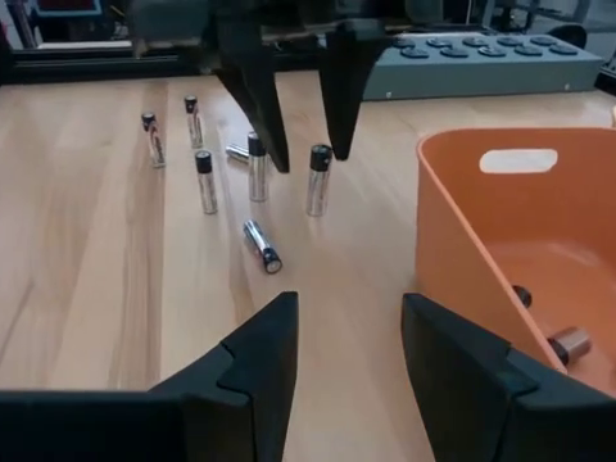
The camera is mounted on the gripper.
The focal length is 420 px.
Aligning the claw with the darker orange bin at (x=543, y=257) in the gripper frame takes 0.132 m right and 0.048 m down.
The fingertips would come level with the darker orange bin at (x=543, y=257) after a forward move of 0.139 m.
